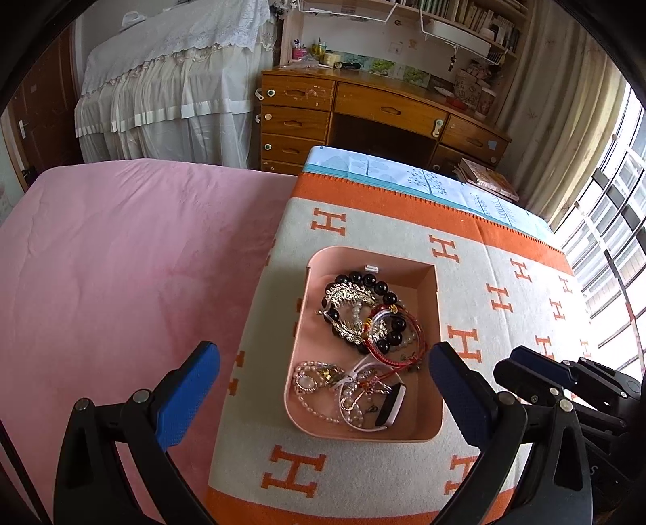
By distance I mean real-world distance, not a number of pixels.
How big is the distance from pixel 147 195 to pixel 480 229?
775 mm

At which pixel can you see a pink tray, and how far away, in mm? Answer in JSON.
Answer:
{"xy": [438, 307], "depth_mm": 217}

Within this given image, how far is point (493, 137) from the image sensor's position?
0.802 m

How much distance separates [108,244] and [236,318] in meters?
0.390

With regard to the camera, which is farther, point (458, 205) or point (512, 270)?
point (458, 205)

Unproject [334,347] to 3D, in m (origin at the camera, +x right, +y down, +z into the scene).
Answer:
(0.012, 0.071, 0.231)

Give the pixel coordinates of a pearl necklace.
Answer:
[311,382]

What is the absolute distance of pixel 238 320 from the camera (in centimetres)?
37.4

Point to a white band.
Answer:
(390, 406)

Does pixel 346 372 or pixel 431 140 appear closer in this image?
pixel 346 372

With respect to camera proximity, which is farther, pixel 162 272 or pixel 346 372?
pixel 162 272

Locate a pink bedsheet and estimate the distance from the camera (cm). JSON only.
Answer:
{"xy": [121, 263], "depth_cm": 39.9}

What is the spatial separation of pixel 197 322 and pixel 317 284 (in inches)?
8.99

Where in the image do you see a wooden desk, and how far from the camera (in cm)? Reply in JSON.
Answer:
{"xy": [363, 109], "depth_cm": 89.3}

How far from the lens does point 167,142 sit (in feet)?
3.302

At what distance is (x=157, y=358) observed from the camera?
31.2 cm

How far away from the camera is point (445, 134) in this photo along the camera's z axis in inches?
34.62

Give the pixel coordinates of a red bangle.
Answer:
(398, 337)

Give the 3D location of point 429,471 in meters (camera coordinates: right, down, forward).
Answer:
(0.103, 0.188, 0.163)

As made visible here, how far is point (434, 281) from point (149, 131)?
147.5cm

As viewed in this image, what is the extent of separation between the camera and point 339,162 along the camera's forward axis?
0.440m

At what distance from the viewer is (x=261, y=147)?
113.5cm

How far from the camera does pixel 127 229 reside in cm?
45.1
